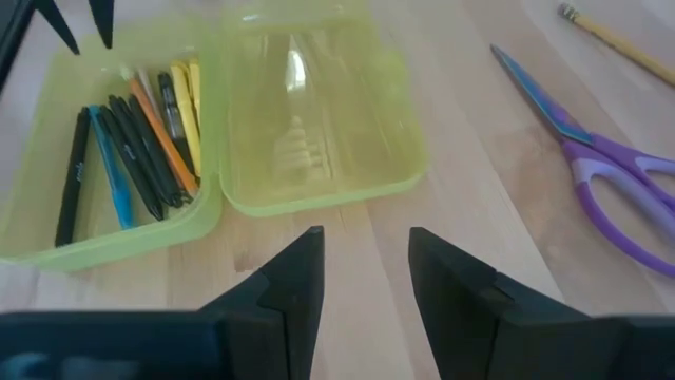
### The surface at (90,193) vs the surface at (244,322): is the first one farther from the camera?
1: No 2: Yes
2: Yes

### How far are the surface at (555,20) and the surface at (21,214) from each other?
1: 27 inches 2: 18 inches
2: 18 inches

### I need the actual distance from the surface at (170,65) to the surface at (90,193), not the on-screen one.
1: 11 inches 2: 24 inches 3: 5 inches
3: 5 inches

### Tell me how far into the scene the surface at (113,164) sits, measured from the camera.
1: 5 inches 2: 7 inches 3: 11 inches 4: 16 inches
3: 11 inches

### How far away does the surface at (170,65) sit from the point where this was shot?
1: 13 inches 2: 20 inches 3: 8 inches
1: 13 inches

